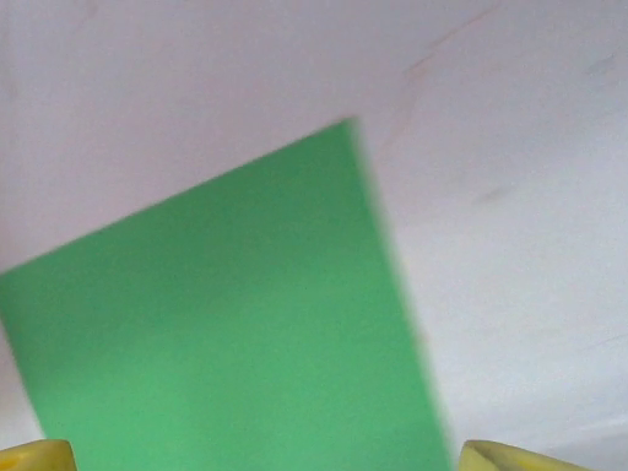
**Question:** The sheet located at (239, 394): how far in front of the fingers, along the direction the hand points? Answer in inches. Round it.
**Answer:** About 3 inches

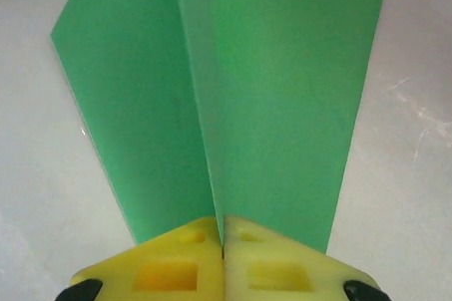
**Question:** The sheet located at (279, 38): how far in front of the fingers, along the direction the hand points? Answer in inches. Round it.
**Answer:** About 2 inches

